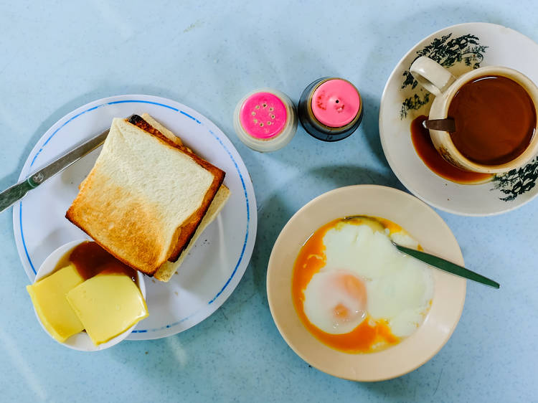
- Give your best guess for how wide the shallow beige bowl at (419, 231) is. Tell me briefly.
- 17.8 centimeters wide.
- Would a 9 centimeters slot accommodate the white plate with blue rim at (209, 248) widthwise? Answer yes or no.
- No.
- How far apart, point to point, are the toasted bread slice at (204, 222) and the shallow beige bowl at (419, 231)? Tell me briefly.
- About 19.4 centimeters, straight-line.
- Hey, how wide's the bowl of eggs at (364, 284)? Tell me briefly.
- Somewhere near 18.0 centimeters.
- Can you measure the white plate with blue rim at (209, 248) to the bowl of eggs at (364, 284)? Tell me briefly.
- Straight line: 14.8 centimeters.
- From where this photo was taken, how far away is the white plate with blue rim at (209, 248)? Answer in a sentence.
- It's about 49.4 centimeters away.
